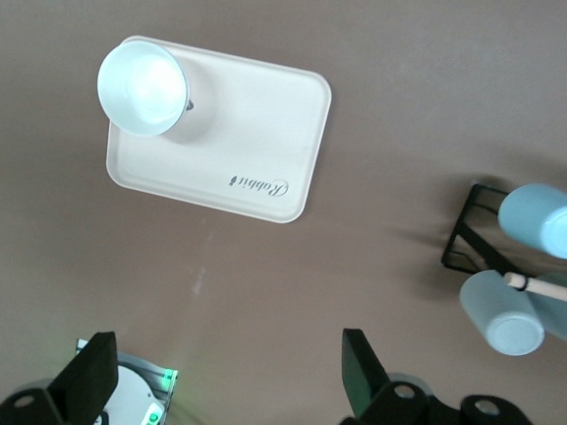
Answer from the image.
How far does the hand have to reach forward to get level with the light blue cup @ (500, 311)? Answer in centimeters.
about 24.8cm
I'm aiming for the light blue cup @ (500, 311): left or right from here?
right
